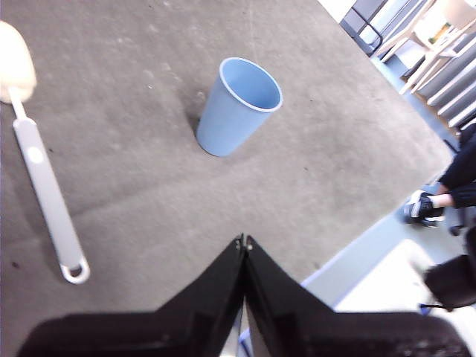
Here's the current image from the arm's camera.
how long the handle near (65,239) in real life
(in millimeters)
About 168mm

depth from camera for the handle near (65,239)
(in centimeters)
About 29.6cm

